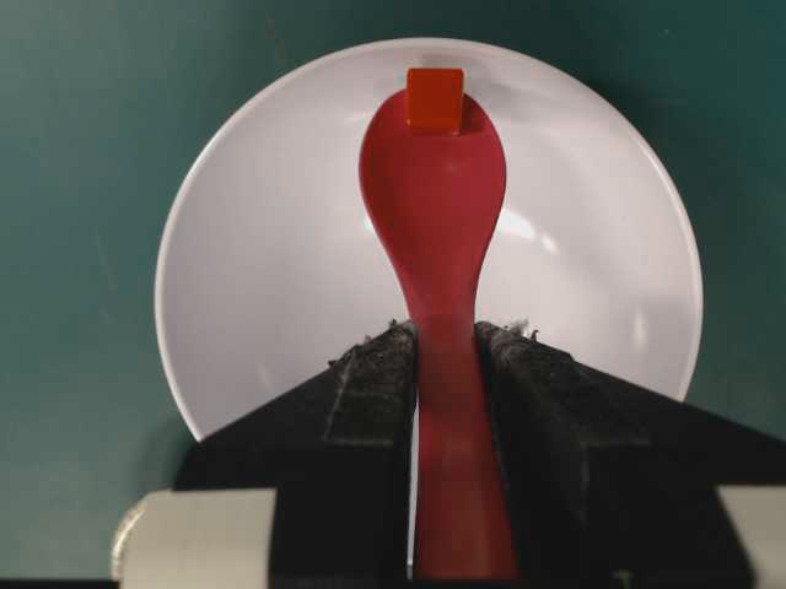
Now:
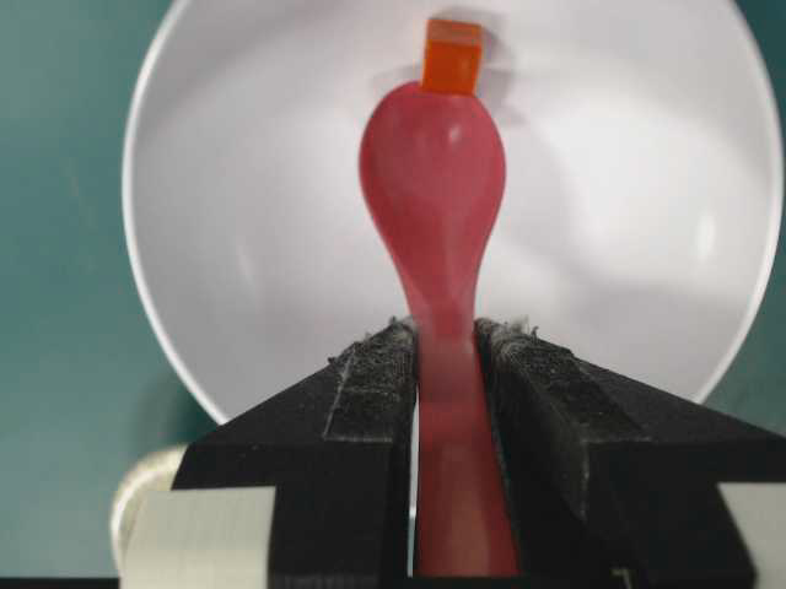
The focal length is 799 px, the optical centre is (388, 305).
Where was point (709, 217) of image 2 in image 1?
[645, 323]
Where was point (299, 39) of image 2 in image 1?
[310, 149]
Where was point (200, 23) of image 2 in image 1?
[231, 140]
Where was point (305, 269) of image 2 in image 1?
[302, 338]
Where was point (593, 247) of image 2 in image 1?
[551, 334]
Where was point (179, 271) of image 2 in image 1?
[197, 341]
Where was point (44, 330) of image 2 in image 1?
[62, 374]
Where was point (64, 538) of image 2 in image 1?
[64, 561]
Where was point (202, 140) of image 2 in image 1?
[223, 230]
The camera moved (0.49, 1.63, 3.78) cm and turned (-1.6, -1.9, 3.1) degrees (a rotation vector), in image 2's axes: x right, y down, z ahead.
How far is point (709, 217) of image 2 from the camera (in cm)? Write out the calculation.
Same point in image 1: (645, 323)
Lens distortion: small
Without the rotation = (645, 323) rotated by (1.6, 1.9, -3.1) degrees = (675, 286)
Parallax in y = 286 - 217 = 69 px
Pixels from centre = 286 - 305 = -19 px
Depth = (focal length × move down - pixels from centre × move ahead) / parallax = (799 × 1.63 - (-19) × 3.78) / 69 = (1302.37 - (-71.82)) / 69 = 1374.19 / 69 = 19.9 cm
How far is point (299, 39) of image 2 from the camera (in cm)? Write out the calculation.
Same point in image 1: (310, 149)
Lens distortion: small
Without the rotation = (310, 149) rotated by (1.6, 1.9, -3.1) degrees = (327, 130)
Parallax in y = 130 - 39 = 91 px
Pixels from centre = 130 - 305 = -175 px
Depth = (focal length × move down - pixels from centre × move ahead) / parallax = (799 × 1.63 - (-175) × 3.78) / 91 = (1302.37 - (-661.5)) / 91 = 1963.87 / 91 = 21.6 cm
